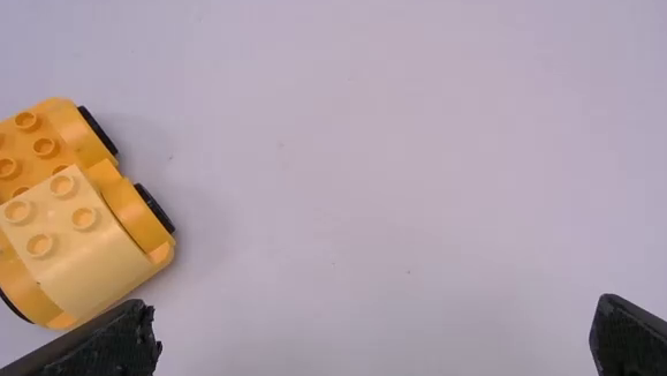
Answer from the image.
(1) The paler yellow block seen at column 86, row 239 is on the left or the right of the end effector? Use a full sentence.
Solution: The paler yellow block seen at column 86, row 239 lies to the gripper's left.
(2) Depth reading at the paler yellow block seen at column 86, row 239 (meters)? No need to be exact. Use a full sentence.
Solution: Along the camera's viewing axis, the paler yellow block seen at column 86, row 239 is 0.17m out.
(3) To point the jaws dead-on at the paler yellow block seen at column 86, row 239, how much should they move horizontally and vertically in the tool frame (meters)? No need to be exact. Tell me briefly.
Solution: Shift 0.11m left and 0.03m down.
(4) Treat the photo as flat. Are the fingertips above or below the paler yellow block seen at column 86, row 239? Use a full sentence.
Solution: The fingertips appear below the paler yellow block seen at column 86, row 239 in the photo.
